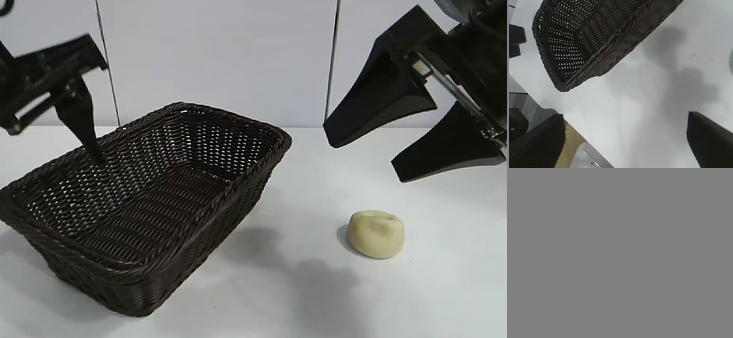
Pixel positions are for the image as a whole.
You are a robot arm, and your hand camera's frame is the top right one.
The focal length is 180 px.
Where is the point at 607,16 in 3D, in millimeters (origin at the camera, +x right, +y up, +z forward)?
(-31, 131, 374)

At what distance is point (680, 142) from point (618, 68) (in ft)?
0.55

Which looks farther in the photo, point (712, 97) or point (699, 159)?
point (712, 97)

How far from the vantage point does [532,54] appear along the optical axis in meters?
0.48

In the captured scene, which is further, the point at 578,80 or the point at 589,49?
the point at 589,49

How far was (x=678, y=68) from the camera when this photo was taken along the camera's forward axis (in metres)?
0.30

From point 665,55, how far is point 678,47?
2.4 centimetres

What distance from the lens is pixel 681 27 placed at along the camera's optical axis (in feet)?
1.00

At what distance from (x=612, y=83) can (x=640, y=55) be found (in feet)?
0.25

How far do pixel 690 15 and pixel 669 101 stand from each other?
5.79 inches

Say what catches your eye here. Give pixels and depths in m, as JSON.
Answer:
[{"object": "bare table", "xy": [649, 105], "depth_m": 0.311}, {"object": "basket", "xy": [600, 35], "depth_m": 0.376}]

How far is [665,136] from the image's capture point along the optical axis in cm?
29.0

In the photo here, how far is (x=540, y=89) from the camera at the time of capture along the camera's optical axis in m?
0.45

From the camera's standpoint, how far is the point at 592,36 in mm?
385

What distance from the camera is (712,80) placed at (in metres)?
0.27

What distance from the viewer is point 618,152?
324 mm

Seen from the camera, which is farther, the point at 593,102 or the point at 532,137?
the point at 593,102

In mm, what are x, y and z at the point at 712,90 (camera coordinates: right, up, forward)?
(134, -15, 267)
